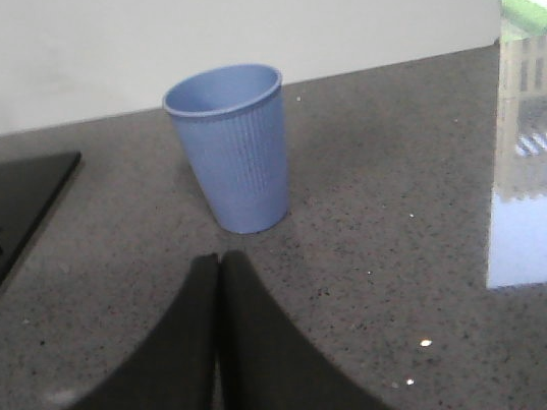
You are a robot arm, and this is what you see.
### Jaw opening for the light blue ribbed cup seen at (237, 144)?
67 millimeters.

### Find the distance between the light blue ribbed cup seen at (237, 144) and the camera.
308 millimeters.

